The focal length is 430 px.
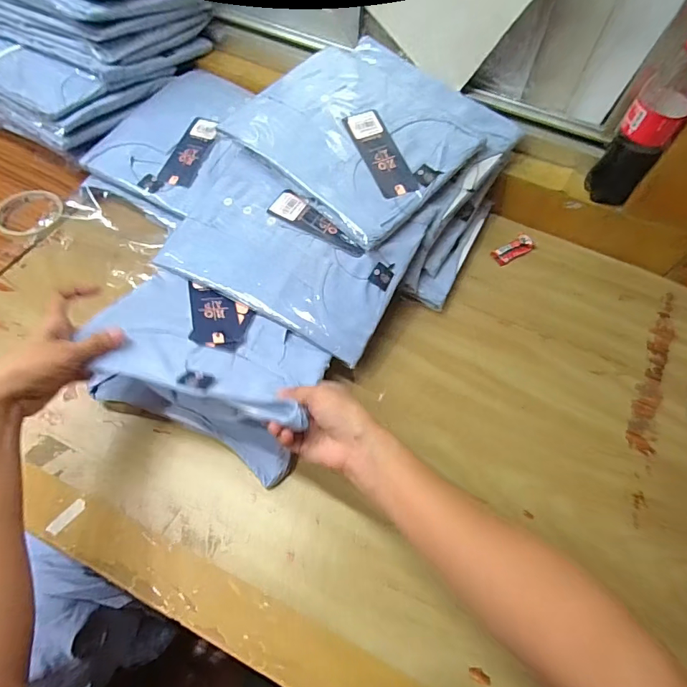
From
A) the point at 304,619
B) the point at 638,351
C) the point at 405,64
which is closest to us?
the point at 304,619

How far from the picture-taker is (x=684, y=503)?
0.441 metres

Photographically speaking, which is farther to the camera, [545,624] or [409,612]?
[409,612]

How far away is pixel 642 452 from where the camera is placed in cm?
46.7

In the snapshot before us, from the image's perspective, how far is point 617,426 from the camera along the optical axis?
481 millimetres

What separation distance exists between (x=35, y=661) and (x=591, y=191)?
2.659 feet

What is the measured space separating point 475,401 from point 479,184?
270 millimetres

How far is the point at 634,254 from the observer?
1.963 feet

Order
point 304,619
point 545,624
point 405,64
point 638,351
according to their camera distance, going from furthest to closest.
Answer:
point 405,64 → point 638,351 → point 304,619 → point 545,624

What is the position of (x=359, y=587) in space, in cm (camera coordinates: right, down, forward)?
(1.4, 21.8, 38.8)

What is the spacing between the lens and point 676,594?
402 mm

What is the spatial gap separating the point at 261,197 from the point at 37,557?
0.445 metres

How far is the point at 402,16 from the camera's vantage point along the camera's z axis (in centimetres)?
57.7

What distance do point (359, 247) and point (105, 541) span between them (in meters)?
0.374

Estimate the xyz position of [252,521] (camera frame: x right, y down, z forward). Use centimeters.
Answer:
(-8.5, 16.8, 40.9)

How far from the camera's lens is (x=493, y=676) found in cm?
36.2

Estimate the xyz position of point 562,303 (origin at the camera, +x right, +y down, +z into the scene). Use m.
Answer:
(0.280, -0.051, 0.555)

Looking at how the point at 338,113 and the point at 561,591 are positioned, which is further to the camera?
the point at 338,113

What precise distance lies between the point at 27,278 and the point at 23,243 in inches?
2.96

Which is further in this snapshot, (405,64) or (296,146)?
(405,64)

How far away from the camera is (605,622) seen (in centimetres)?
24.6

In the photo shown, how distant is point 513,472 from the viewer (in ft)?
1.471

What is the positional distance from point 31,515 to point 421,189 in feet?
1.673
